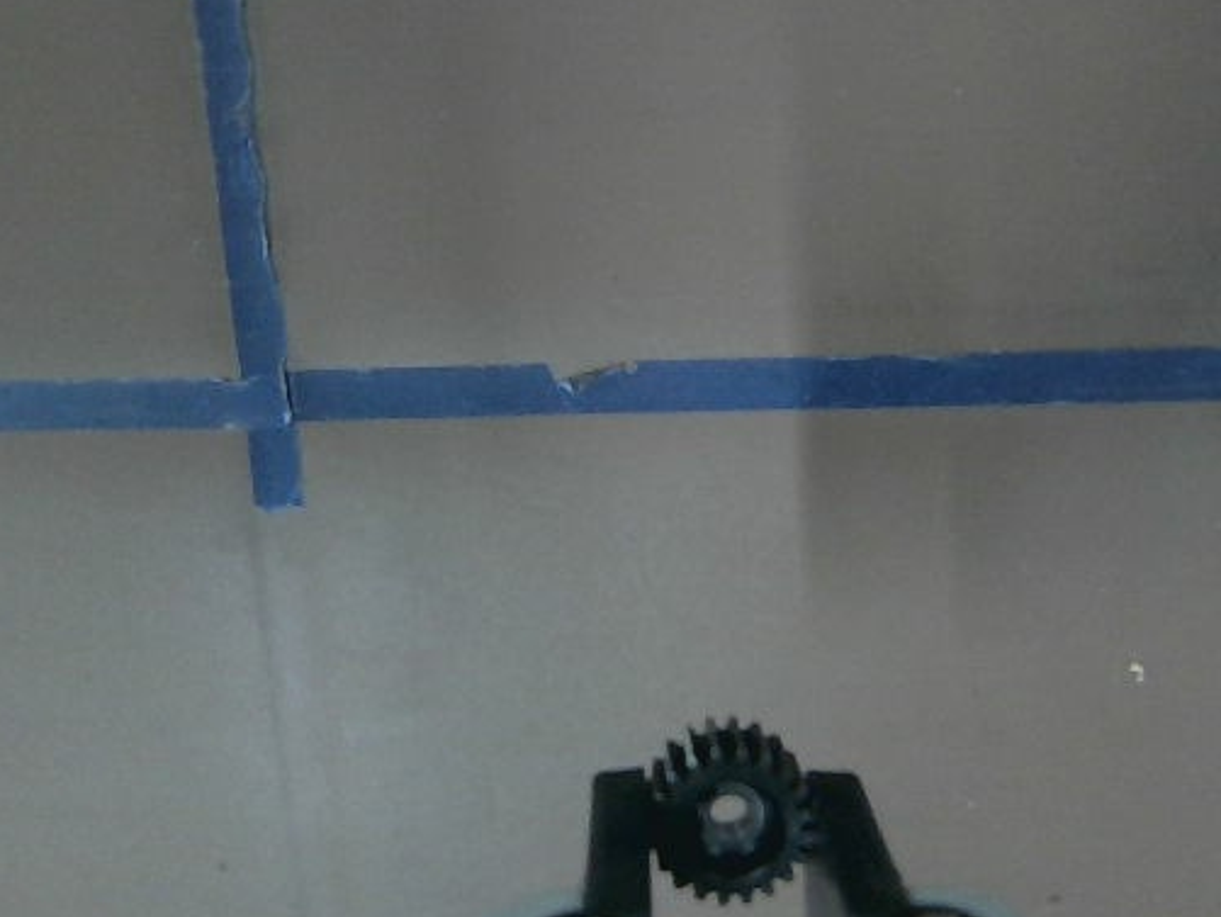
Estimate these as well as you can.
What gripper opening do I need for the small black bearing gear?
20 mm

Tell me the distance between the camera and the small black bearing gear.
149 mm

